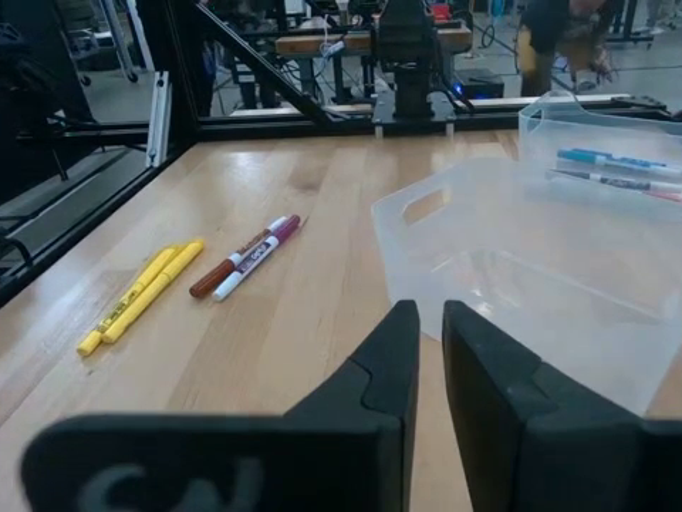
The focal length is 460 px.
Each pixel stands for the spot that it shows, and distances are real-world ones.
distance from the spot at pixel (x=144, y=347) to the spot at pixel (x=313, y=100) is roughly 21 in
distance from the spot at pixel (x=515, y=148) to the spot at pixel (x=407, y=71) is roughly 8 in
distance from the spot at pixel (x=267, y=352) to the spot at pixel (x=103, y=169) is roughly 21 in
